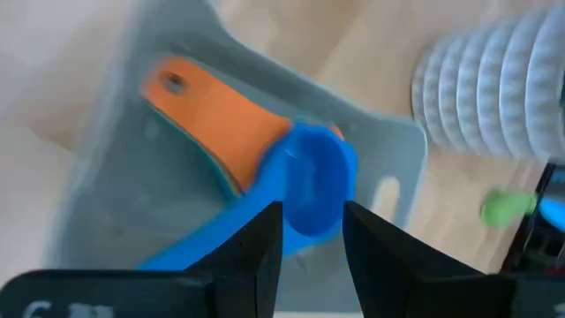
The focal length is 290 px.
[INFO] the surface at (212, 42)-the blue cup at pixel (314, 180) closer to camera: the blue cup at pixel (314, 180)
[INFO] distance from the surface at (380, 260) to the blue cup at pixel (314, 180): 9 centimeters
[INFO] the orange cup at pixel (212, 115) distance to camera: 15 centimeters
